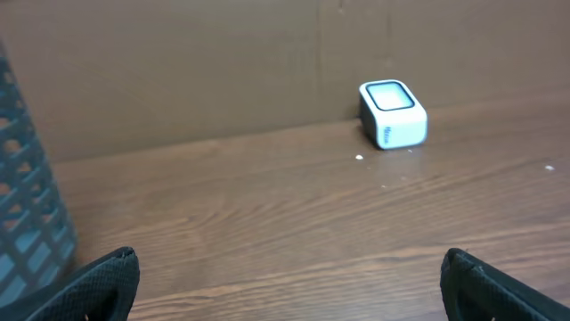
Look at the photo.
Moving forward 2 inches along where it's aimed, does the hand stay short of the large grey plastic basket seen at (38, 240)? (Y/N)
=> Y
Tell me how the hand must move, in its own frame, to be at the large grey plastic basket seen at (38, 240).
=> 8.5 inches to the left / 4.0 inches down / 4.9 inches forward
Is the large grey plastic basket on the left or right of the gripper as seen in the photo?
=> Left
